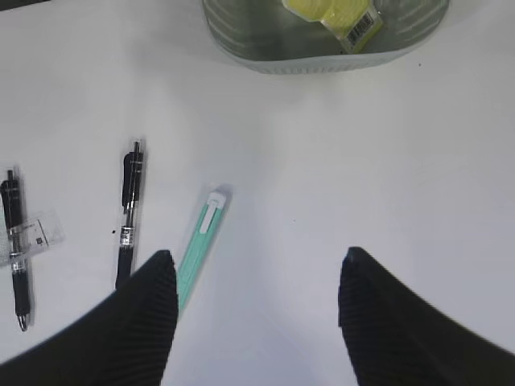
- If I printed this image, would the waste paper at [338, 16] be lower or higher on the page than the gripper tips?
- higher
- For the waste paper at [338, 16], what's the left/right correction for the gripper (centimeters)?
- right 6.8 centimeters
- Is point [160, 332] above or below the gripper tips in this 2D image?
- below
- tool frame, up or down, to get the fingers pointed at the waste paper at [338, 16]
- up
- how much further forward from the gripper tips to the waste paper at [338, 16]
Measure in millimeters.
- ~222 millimeters
